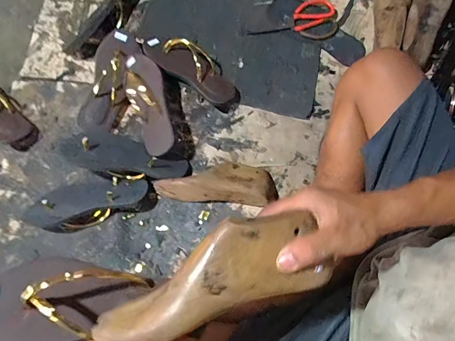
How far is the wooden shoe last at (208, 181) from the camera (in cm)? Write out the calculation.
Edges: (153, 182), (277, 191)
Actual size: about 25.2 cm
Size in the image = sqrt((277 - 153)^2 + (191 - 182)^2) = 124 px
Focal length: about 350 px
Depth = focal length * actual size / size in the image = 350 * 25.2 / 124 = 71.1 cm
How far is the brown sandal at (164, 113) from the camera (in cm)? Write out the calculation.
Edges: (144, 55), (171, 159)
Actual size: about 22.8 cm
Size in the image = sqrt((171 - 144)^2 + (159 - 55)^2) = 107 px
Depth = focal length * actual size / size in the image = 350 * 22.8 / 107 = 74.6 cm
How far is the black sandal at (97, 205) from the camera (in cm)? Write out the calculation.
Edges: (23, 220), (150, 183)
Actual size: about 27.0 cm
Size in the image = sqrt((150 - 23)^2 + (220 - 183)^2) = 132 px
Depth = focal length * actual size / size in the image = 350 * 27.0 / 132 = 71.6 cm
